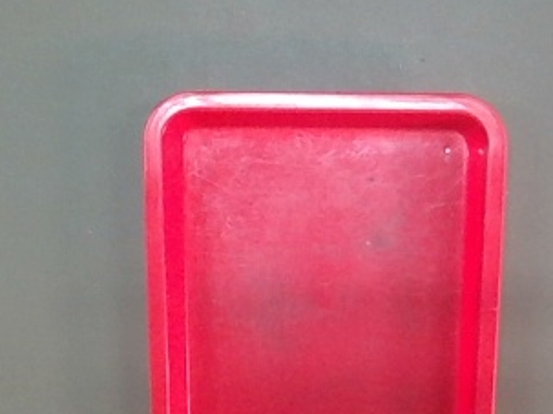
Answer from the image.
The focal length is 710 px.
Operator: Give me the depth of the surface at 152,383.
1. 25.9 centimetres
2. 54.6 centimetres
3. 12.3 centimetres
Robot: 2
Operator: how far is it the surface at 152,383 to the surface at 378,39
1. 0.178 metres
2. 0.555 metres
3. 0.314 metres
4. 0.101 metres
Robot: 3
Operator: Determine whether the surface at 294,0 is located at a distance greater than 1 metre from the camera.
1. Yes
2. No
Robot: 2
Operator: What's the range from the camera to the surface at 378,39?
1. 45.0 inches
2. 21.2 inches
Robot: 2
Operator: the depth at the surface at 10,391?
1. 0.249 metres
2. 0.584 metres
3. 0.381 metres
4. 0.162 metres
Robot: 2
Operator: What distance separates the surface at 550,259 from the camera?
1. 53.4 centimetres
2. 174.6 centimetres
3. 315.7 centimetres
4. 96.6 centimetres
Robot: 1
